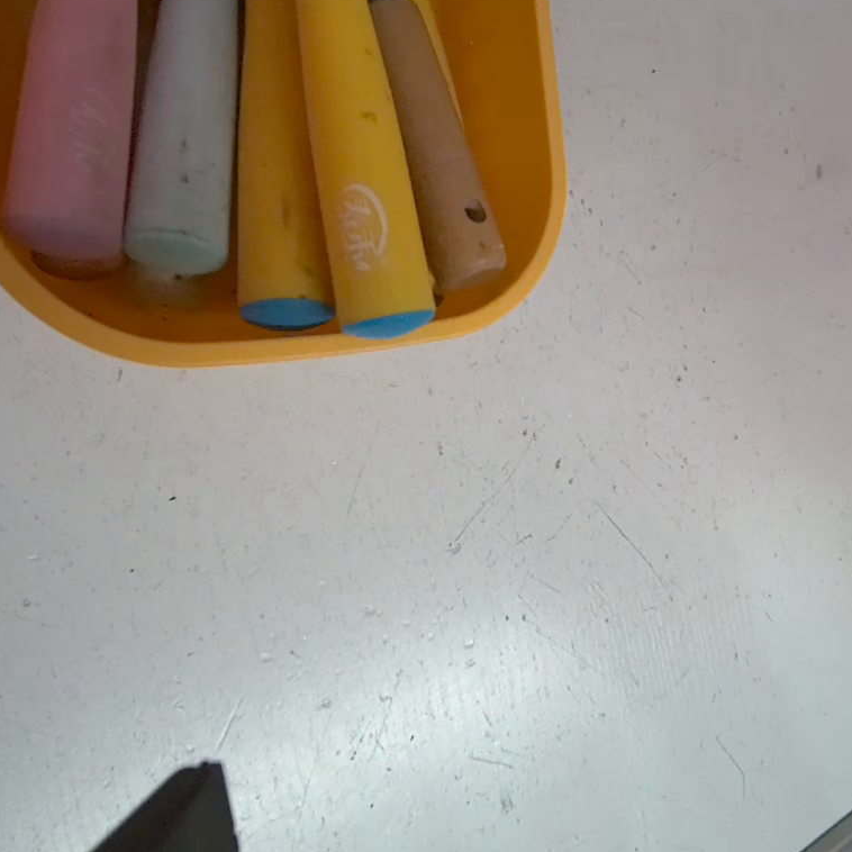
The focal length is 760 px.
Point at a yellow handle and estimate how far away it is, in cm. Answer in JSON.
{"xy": [368, 202], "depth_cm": 19.8}
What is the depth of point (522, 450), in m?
0.31
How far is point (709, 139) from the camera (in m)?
0.37
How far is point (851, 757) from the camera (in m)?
0.41
